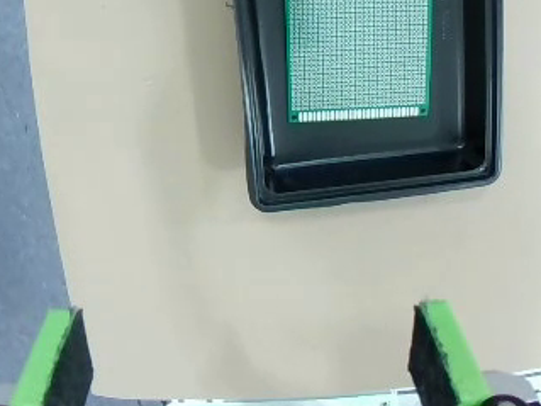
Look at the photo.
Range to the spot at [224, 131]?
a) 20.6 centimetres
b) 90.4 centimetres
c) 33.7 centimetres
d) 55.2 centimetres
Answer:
c
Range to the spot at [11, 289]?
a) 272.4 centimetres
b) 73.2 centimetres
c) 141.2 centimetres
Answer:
c
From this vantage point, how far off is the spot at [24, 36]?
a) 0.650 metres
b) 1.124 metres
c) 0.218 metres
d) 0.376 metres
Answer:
b
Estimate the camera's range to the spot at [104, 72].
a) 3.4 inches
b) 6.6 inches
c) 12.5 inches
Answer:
c
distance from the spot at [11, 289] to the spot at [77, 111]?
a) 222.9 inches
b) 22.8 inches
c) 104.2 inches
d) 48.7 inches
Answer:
d
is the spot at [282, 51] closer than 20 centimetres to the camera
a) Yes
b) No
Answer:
b
